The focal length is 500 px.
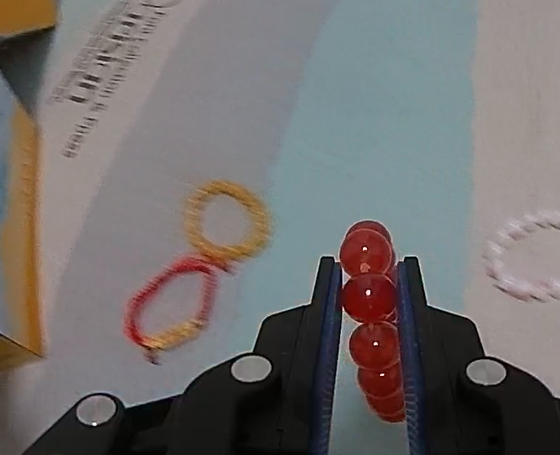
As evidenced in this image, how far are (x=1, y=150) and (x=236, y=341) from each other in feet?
0.806

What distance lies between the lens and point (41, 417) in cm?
32.2

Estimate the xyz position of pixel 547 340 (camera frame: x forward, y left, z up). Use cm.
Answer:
(27.8, -16.3, -7.7)

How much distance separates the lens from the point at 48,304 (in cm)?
36.3

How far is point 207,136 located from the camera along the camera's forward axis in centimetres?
41.3

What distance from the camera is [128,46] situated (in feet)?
1.643

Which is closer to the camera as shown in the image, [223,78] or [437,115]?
[437,115]

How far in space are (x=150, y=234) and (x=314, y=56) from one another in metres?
0.215

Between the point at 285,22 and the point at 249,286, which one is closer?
the point at 249,286

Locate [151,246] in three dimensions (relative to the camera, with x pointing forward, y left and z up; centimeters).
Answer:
(36.9, 9.6, -1.6)

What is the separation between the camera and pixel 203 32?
0.485 m

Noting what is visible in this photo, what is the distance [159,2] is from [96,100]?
15.9cm

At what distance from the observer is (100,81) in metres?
0.479

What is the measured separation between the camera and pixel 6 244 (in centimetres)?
34.5

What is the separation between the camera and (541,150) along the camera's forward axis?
34.3cm

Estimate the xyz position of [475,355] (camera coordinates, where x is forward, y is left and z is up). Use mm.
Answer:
(82, -33, -23)

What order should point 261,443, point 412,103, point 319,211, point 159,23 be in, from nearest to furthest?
point 261,443 → point 319,211 → point 412,103 → point 159,23

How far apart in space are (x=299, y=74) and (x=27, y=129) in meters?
0.264

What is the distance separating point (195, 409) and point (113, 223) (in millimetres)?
338

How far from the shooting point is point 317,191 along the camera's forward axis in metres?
0.366

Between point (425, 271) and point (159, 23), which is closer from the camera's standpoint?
point (425, 271)

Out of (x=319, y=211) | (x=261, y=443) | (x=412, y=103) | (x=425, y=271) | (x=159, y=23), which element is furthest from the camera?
(x=159, y=23)

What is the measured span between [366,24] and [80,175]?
0.988 feet
